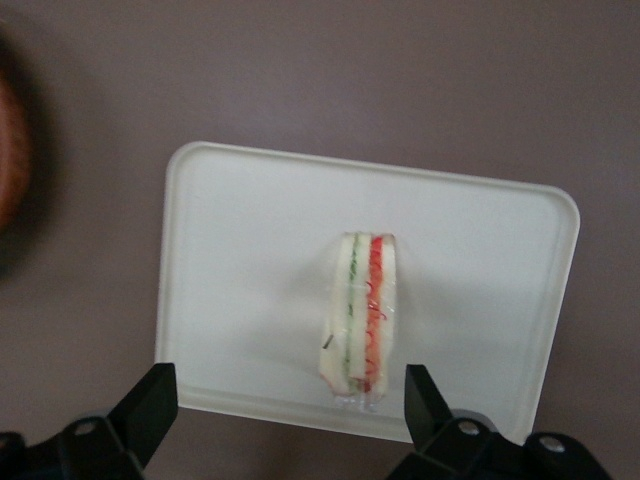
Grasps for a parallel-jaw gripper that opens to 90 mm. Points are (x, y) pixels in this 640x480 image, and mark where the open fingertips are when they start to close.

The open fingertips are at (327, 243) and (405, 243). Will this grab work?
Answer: No

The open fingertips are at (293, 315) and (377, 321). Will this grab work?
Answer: No

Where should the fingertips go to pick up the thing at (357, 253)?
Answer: [[314, 339], [407, 340]]

